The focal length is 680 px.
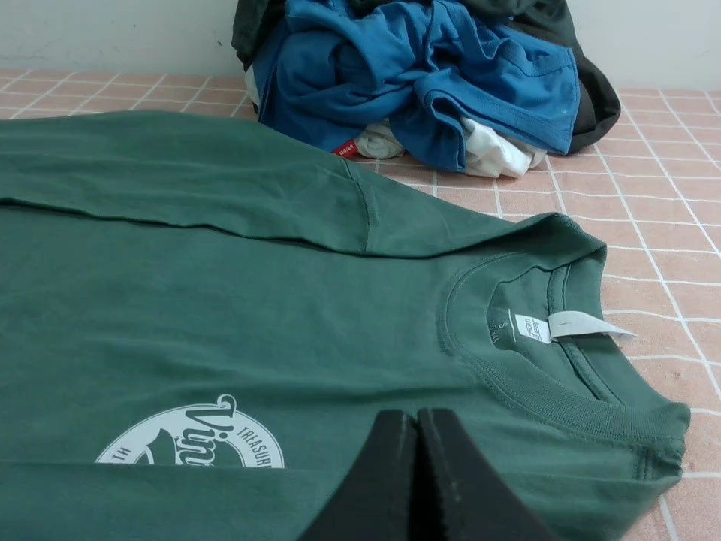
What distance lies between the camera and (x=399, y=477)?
0.09 metres

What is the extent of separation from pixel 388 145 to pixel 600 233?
18.8 cm

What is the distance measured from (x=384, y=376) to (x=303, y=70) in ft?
0.95

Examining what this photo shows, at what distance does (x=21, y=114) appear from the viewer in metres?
0.65

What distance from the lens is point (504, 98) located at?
0.54 metres

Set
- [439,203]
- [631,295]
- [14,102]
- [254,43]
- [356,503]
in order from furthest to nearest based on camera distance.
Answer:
[14,102] → [254,43] → [439,203] → [631,295] → [356,503]

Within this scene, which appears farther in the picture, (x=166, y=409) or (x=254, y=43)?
(x=254, y=43)

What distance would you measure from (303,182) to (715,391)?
297 millimetres

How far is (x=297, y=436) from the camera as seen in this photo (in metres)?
0.31

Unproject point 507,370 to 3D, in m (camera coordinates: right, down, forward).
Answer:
(0.073, 0.050, 0.336)

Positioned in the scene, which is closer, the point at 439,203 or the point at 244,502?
the point at 244,502

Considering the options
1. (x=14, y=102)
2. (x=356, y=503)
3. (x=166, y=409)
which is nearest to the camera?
(x=356, y=503)

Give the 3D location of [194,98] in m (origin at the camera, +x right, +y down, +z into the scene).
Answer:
(-0.162, -0.169, 0.684)

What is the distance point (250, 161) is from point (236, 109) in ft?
0.54

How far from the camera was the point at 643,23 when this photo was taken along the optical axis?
0.69 m

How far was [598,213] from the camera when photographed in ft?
1.61

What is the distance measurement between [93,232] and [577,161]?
14.83 inches

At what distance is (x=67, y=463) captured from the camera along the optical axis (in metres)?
0.29

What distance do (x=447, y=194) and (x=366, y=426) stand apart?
0.25 metres

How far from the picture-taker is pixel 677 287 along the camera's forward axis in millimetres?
410

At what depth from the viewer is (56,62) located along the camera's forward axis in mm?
759

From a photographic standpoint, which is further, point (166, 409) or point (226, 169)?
point (226, 169)

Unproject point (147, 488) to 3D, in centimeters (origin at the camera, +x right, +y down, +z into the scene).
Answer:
(-8.7, 8.9, 28.2)
